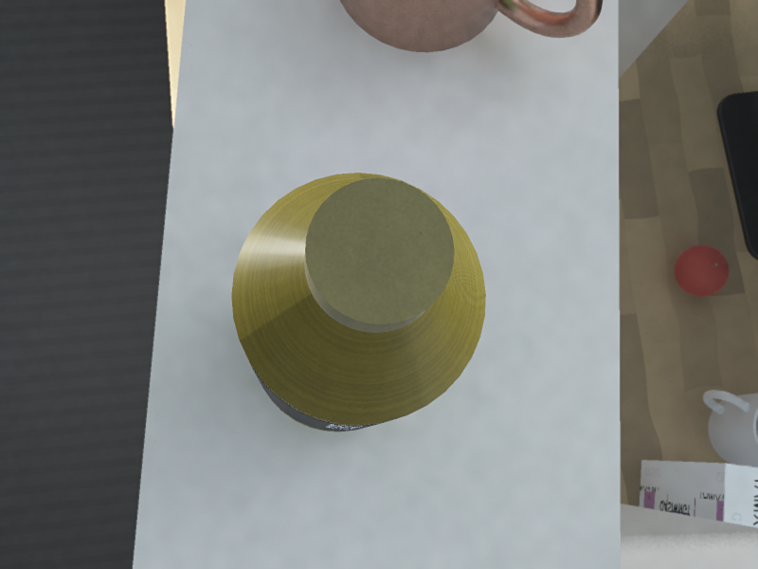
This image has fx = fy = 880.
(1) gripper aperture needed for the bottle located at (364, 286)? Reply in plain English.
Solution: To fit around the bottle located at (364, 286), the fingers should spread 2.5 in.
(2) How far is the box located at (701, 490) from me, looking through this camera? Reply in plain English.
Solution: In camera coordinates, the box located at (701, 490) has a depth of 34.6 in.
